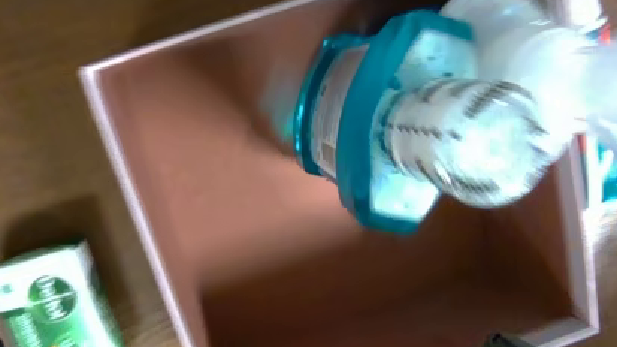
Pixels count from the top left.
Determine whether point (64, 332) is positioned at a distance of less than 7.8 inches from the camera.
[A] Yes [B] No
[B] No
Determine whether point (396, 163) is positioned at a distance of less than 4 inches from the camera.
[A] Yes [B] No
[B] No
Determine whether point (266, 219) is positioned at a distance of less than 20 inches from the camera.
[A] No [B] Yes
[B] Yes
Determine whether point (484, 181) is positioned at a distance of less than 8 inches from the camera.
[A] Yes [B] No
[A] Yes
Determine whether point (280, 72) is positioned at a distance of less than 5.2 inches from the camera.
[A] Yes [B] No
[B] No
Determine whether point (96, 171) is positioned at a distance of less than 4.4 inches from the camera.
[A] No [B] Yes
[A] No
